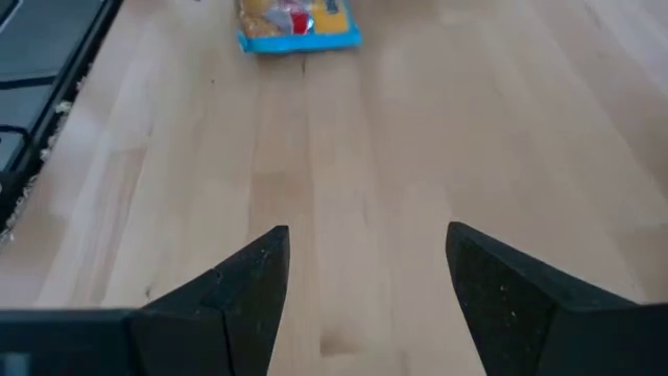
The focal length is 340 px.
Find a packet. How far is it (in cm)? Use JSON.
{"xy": [286, 26], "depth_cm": 31.5}
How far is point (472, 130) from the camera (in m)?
0.264
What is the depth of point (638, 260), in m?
0.200
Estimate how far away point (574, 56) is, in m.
0.299
